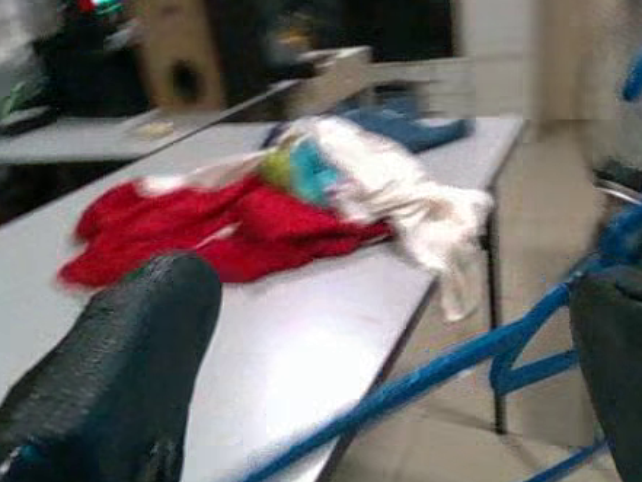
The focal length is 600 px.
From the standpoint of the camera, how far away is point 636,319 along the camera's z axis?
77mm

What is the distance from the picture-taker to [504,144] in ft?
2.863

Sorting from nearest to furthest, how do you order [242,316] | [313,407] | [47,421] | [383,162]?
1. [47,421]
2. [313,407]
3. [242,316]
4. [383,162]

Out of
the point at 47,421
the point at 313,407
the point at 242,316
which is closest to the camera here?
the point at 47,421

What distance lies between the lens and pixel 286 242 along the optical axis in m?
0.633

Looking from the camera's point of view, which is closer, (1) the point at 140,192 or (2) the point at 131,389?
(2) the point at 131,389

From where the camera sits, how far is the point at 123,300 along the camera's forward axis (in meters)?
0.076

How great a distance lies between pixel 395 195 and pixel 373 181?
3.3 centimetres

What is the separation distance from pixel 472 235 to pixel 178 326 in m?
0.572

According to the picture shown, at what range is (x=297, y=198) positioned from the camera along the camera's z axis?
0.711 metres

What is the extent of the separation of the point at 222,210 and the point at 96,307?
2.179 feet

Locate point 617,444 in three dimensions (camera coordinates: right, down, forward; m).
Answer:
(0.042, 0.029, 0.083)

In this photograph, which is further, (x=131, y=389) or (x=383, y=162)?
(x=383, y=162)

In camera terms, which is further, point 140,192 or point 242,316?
point 140,192

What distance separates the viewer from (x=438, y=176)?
2.611 feet

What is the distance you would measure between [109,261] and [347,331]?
316 millimetres

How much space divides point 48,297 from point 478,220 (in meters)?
0.486

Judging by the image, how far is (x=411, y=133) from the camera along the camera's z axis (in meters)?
0.939

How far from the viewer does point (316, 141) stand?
28.22 inches

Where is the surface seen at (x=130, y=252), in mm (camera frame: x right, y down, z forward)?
(-217, 13, 681)

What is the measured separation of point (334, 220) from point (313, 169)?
0.306 feet

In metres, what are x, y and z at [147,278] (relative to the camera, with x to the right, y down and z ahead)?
(-0.024, 0.005, 0.083)

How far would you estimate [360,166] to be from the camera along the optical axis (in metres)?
0.680
